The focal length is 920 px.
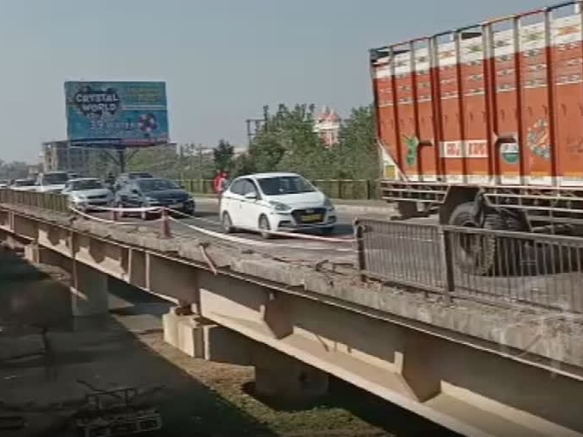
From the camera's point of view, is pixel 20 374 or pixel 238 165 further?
pixel 238 165

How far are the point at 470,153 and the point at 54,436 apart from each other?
1070cm

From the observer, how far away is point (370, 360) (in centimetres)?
1071

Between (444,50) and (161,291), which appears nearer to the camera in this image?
(444,50)

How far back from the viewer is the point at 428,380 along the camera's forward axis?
955cm

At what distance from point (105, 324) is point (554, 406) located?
26.2 meters

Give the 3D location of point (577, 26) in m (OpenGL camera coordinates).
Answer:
(2.77, 1.86, -8.89)

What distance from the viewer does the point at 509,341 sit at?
285 inches

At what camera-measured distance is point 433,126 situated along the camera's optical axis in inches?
452

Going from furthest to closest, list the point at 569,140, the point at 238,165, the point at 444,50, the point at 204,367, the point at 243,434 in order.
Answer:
the point at 238,165, the point at 204,367, the point at 243,434, the point at 444,50, the point at 569,140

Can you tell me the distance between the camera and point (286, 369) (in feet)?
61.1

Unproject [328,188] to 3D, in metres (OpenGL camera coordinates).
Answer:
(1.64, 1.36, -41.00)

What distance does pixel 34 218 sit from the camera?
35.0m

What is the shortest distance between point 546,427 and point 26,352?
21.9 m

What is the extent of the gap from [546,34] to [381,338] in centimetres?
374

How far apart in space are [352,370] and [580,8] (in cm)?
490

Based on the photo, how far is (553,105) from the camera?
366 inches

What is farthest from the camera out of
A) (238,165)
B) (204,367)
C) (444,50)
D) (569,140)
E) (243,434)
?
(238,165)

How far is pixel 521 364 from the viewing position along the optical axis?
25.8 feet

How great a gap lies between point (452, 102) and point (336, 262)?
2.44 meters

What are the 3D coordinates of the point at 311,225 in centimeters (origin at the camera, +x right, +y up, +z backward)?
(41, -15, -1919)

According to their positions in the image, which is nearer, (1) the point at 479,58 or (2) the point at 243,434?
(1) the point at 479,58

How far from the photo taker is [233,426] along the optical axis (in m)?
17.1
